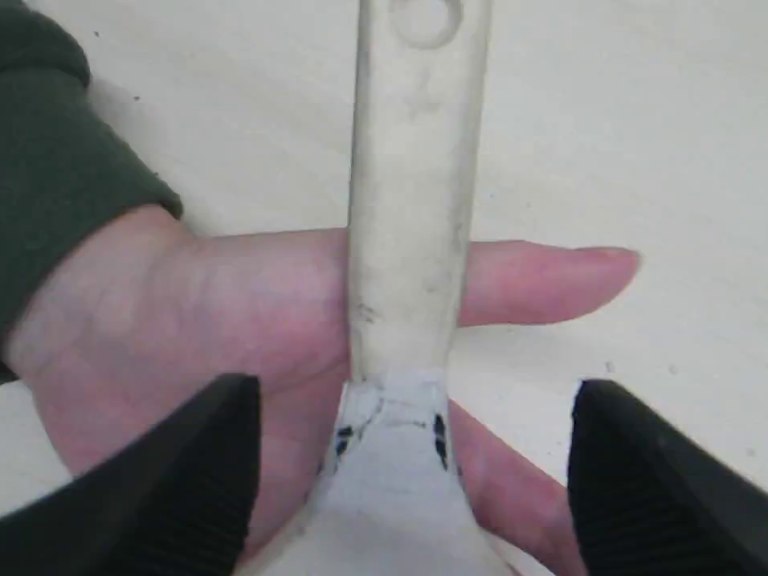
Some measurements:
Operator: To keep the palm near <212, 304> in the shot while discarding one half, right or left, which half goes?
Options: right | left
Robot: right
Operator: Tracing a straight line with your finger from the wooden handle near <410, 201> toward the palm near <212, 304>, do you move left or right?
Options: left | right
Robot: left
Operator: After turning the picture upside down, would the wooden handle near <410, 201> end up nearer the bottom edge than the palm near <212, 304>?
Options: no | yes
Robot: yes
